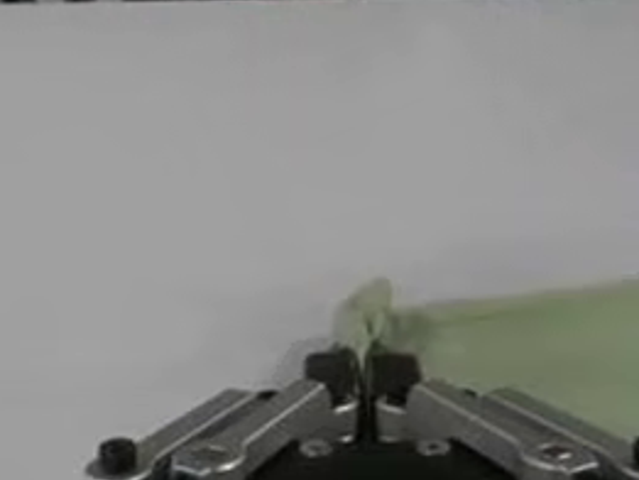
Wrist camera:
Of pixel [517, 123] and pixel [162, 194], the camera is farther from pixel [517, 123].
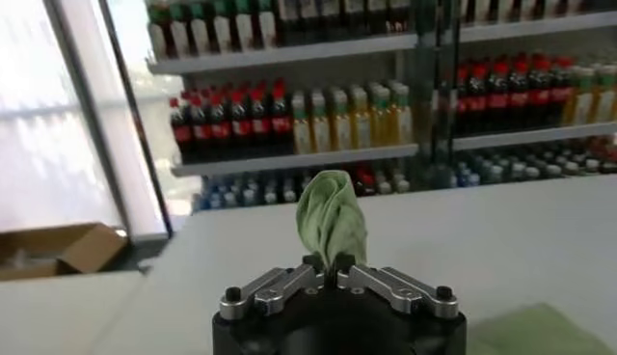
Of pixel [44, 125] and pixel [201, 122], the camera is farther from pixel [44, 125].
